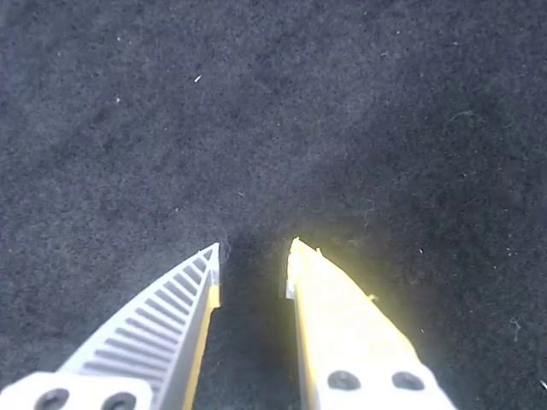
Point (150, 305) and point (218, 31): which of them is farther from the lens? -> Point (218, 31).
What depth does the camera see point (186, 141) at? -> 128 millimeters.
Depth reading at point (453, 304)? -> 140 millimeters.
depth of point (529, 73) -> 134 millimeters.
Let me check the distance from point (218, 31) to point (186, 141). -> 37 millimeters.
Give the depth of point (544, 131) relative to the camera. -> 136 millimeters.
